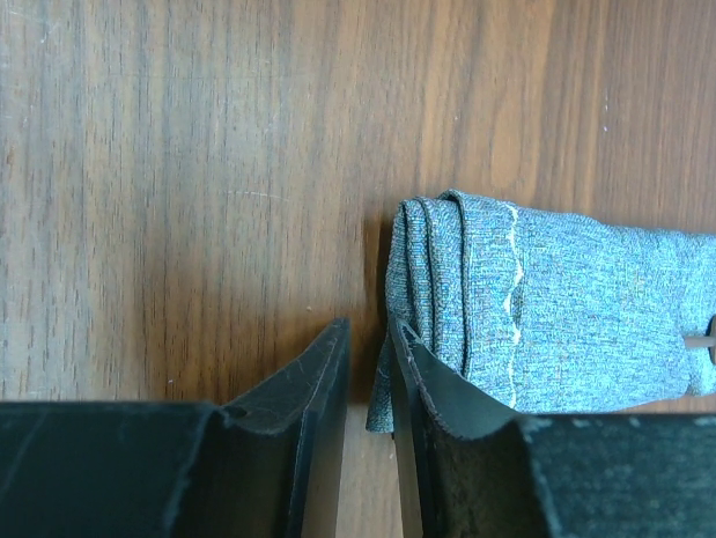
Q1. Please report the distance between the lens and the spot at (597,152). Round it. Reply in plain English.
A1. In camera coordinates, the spot at (597,152) has a depth of 21cm.

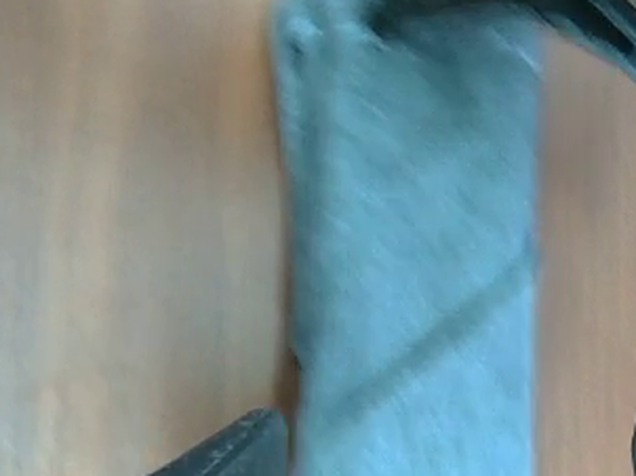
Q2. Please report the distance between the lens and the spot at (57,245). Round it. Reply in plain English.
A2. In camera coordinates, the spot at (57,245) has a depth of 26cm.

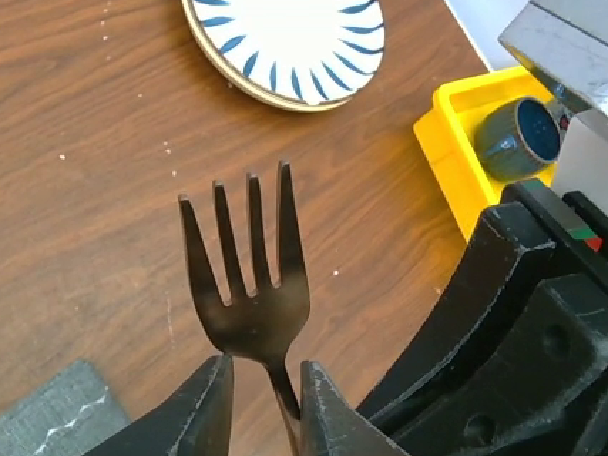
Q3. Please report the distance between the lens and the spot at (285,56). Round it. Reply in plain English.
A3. In camera coordinates, the spot at (285,56) has a depth of 53cm.

